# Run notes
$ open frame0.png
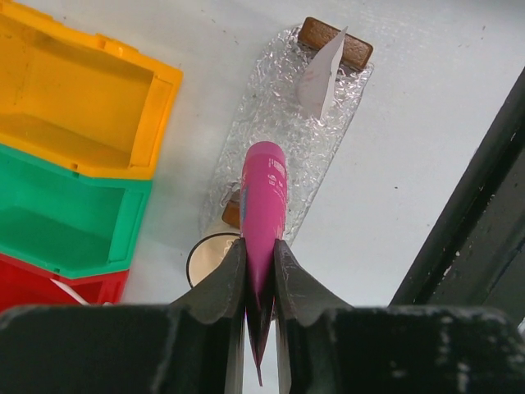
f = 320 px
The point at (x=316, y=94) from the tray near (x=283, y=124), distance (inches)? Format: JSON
{"result_in": 6.1}
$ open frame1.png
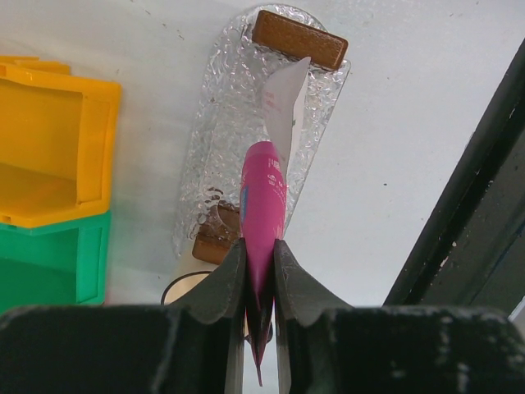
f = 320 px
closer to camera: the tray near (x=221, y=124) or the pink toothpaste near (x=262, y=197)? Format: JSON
{"result": "pink toothpaste"}
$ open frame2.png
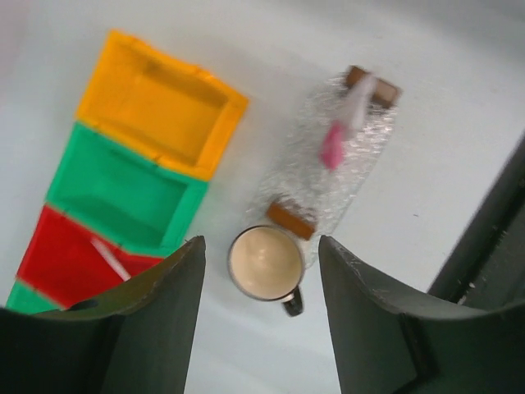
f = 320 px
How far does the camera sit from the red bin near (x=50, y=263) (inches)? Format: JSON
{"result_in": 18.7}
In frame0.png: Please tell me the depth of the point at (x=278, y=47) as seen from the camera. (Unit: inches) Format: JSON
{"result_in": 13.0}
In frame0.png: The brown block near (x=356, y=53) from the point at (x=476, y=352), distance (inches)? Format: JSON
{"result_in": 10.4}
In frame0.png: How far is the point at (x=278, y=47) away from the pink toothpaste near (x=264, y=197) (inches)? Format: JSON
{"result_in": 9.2}
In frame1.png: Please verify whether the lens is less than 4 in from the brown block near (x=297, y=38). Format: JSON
{"result": false}
